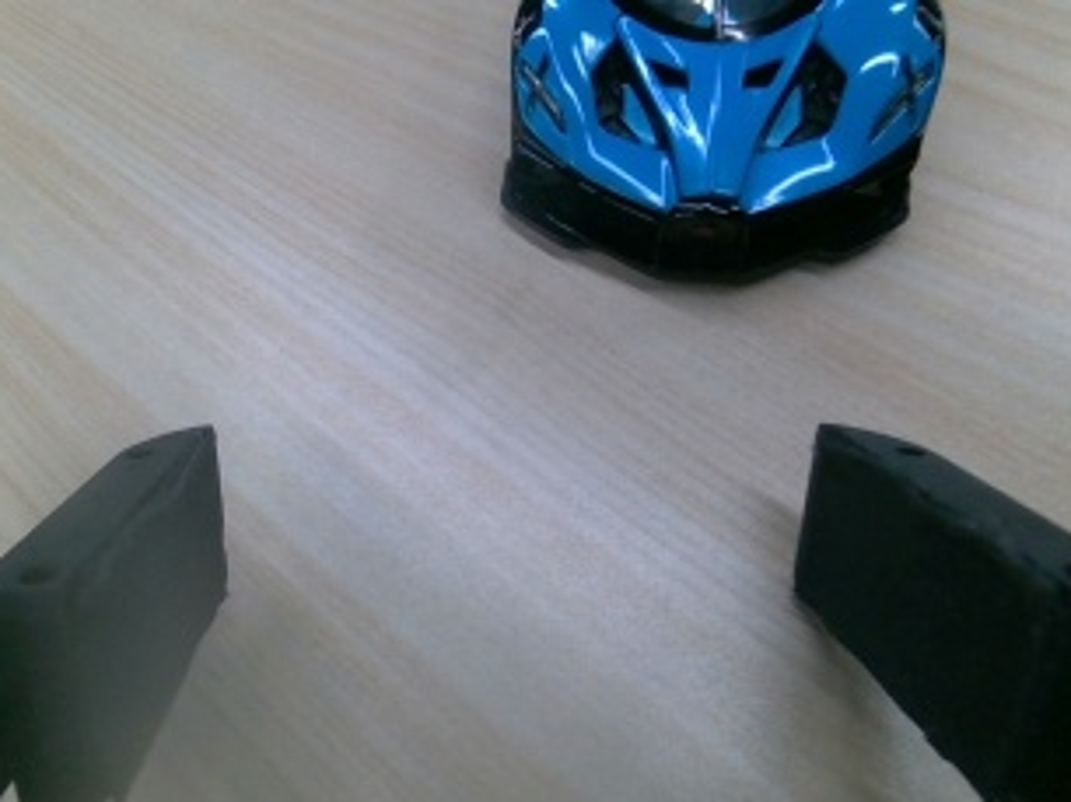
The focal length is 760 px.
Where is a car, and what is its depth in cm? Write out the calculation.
Location: (719, 117)
Endpoints: (512, 138), (922, 138)
Span in pixels = 922 - 512 = 410 px
Real span ≈ 6.3 cm
Distance = focal length · real span / span in pixels = 760 · 6.3 / 410 = 11.7 cm
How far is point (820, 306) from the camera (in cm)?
12.2
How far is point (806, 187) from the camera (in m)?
0.115
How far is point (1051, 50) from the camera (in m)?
0.143
